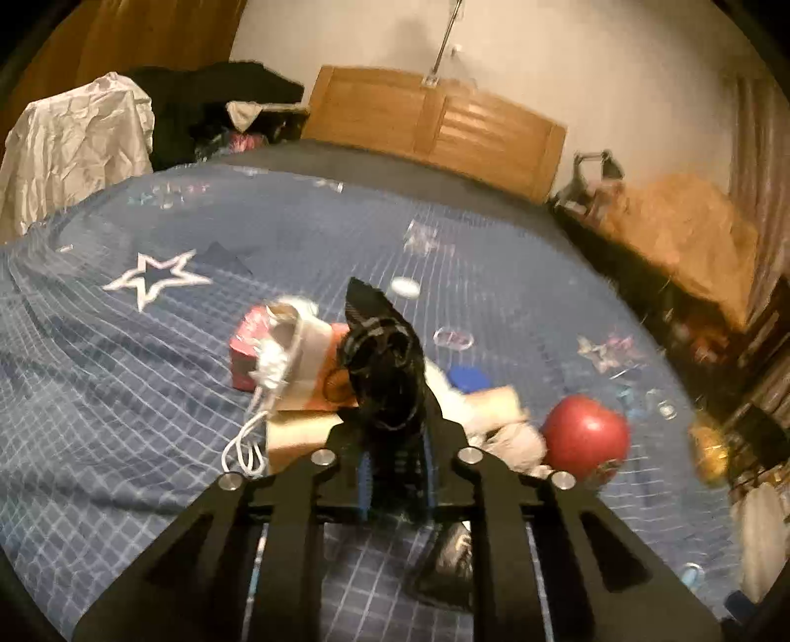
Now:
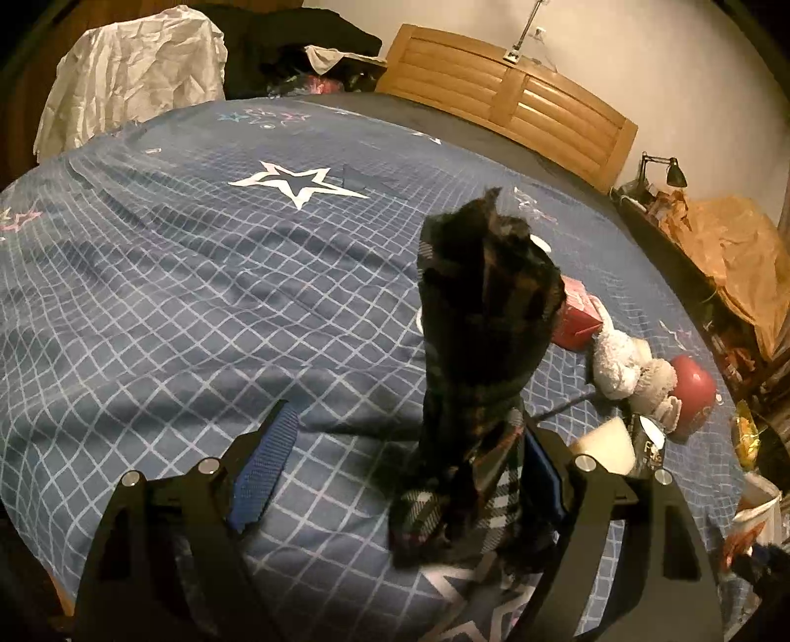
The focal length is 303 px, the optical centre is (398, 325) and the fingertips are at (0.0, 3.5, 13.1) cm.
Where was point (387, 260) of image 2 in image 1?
[185, 355]
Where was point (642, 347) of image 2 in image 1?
[498, 405]
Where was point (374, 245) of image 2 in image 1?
[184, 340]
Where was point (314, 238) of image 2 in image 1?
[134, 344]
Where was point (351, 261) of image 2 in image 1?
[160, 361]
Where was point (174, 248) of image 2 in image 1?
[60, 355]
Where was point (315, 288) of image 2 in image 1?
[129, 388]
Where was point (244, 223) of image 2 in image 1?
[96, 333]
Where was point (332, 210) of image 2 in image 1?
[167, 307]
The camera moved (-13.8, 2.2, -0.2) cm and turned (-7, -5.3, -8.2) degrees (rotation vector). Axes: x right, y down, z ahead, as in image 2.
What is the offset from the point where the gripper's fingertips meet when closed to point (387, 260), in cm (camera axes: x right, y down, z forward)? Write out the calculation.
Same point in image 1: (185, 355)
Lens distortion: too large to triangulate
Estimated depth ≈ 21.3 cm
Right of the camera = (x - centre x) · depth / focal length = (387 - 398) · 21.3 / 303 = -0.8 cm
Down from the camera = (y - centre y) · depth / focal length = (260 - 325) · 21.3 / 303 = -4.6 cm
From the fingertips = (right, down, depth) - fingertips = (-0.8, -4.6, 21.3) - (0.0, 3.5, 13.1) = (-0.8, -8.1, 8.2) cm
Would the fingertips close on that exact spot? no
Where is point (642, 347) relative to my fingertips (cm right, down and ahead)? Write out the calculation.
Same point in image 1: (498, 405)
Lens distortion: too large to triangulate
Estimated depth ≈ 21.1 cm
Right of the camera ≈ 22.4 cm
Down from the camera ≈ 2.0 cm
From the fingertips = (right, down, depth) - fingertips = (22.4, 2.0, 21.1) - (0.0, 3.5, 13.1) = (22.4, -1.5, 8.0) cm
Would the fingertips close on that exact spot? no
